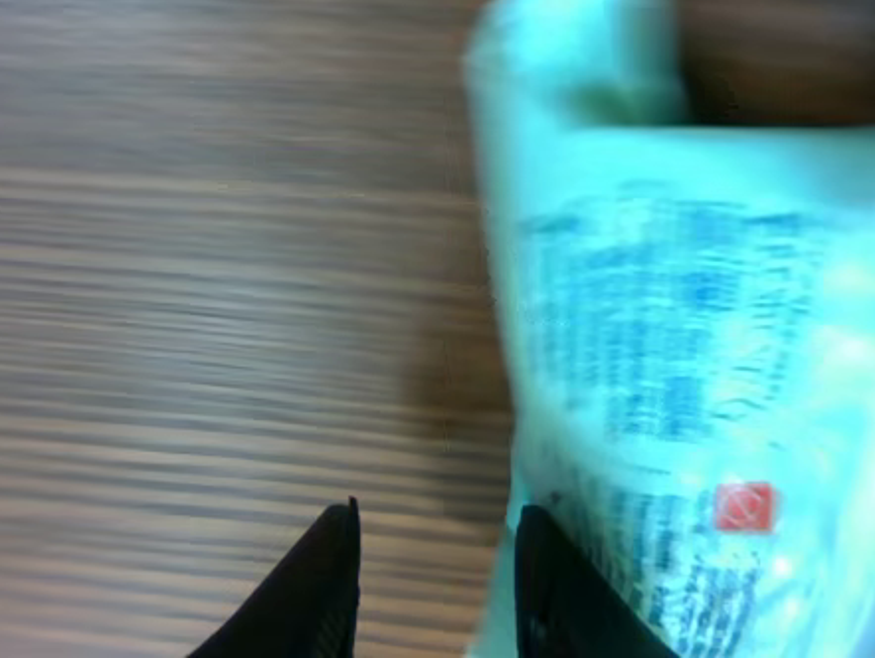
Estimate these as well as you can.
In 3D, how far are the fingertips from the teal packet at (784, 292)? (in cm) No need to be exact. 6 cm
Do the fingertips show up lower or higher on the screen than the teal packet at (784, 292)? lower
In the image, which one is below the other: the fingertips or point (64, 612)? point (64, 612)
